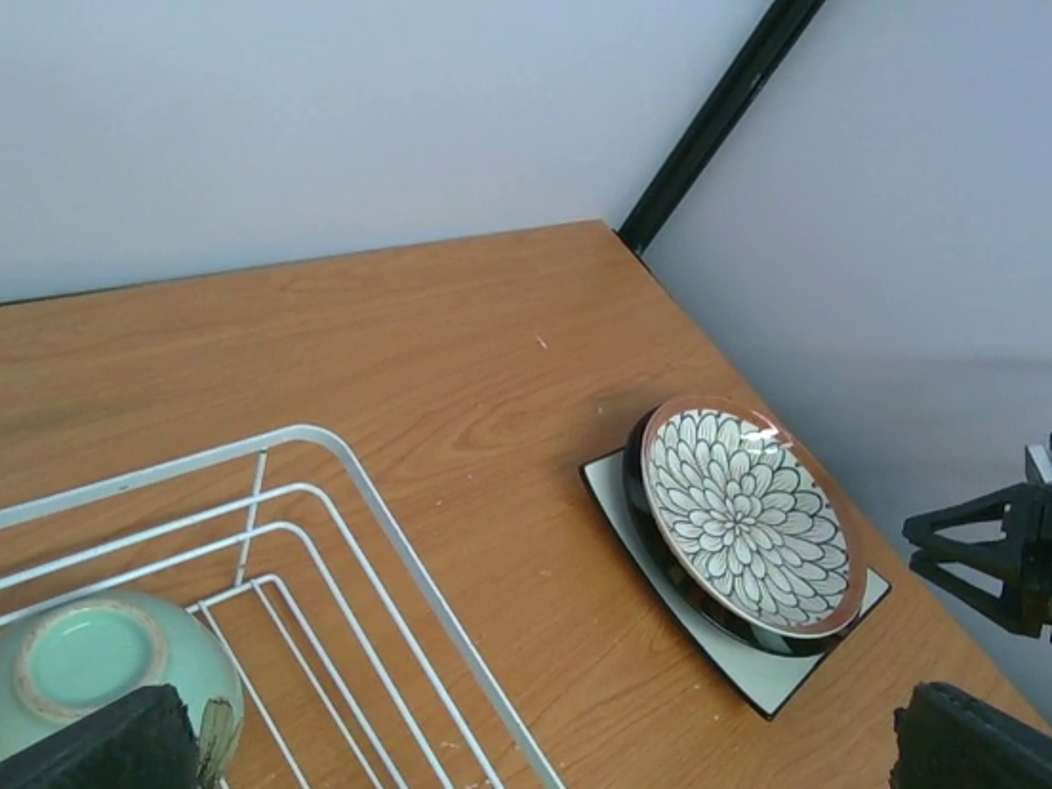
Should a rope on the pale mint bowl at (71, 658) be pulled leftwards to centre it in the frame?
no

Should someone behind the camera, looking the same way, grab the petal-patterned plate at (753, 525) with their right or left hand to avoid reaching across their body?
right

Hooking the petal-patterned plate at (753, 525) and towing it rightward across the picture would take it which way, toward the centre or away from the centre?
away from the centre

